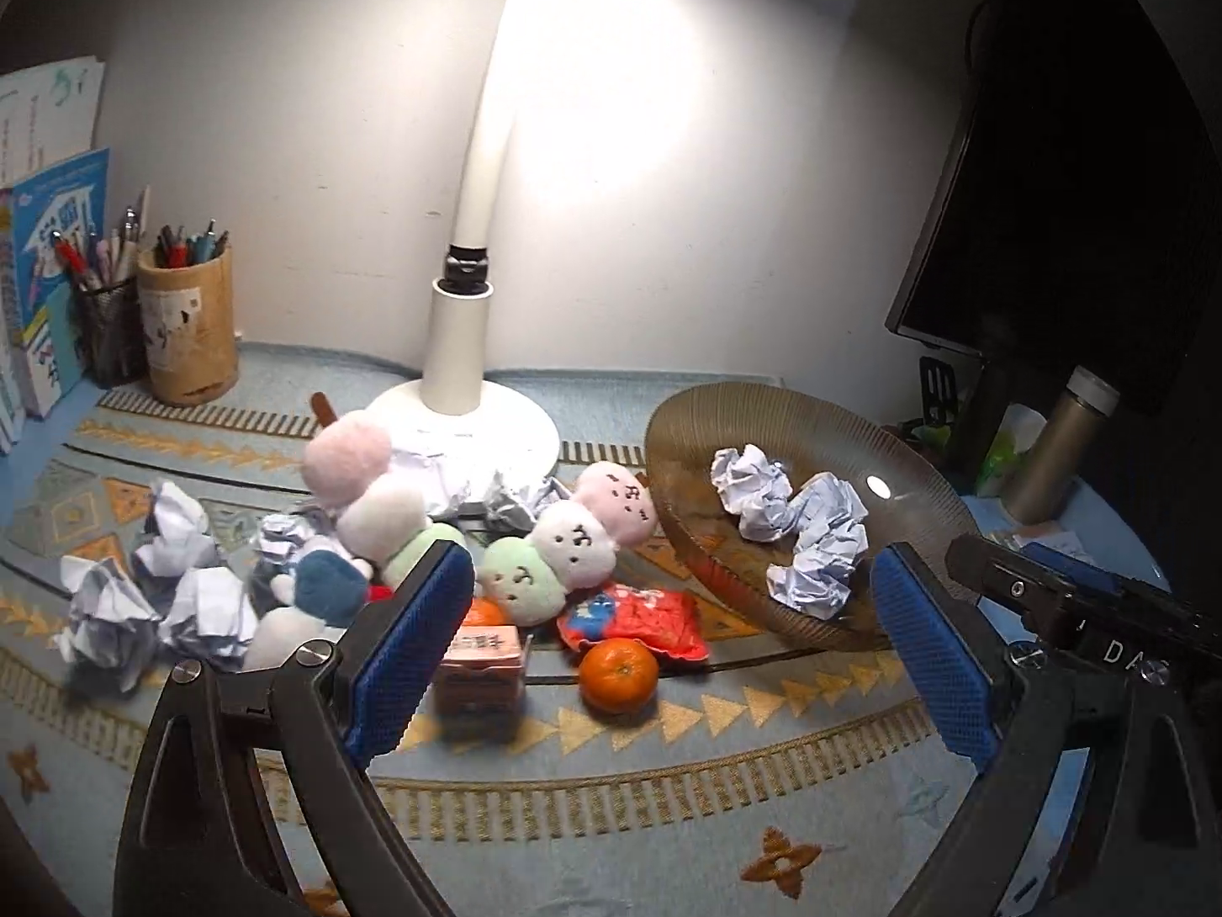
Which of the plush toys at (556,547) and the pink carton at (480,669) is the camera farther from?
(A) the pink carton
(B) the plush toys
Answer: B
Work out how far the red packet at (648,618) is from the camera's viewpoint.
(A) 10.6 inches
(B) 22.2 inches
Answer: A
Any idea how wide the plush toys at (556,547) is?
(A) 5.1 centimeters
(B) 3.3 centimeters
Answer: A
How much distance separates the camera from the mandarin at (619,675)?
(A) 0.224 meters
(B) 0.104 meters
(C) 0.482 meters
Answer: A
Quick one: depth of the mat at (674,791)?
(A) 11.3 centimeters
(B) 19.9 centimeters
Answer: B
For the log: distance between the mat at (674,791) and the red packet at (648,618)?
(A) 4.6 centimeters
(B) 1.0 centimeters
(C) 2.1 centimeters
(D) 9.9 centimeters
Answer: D
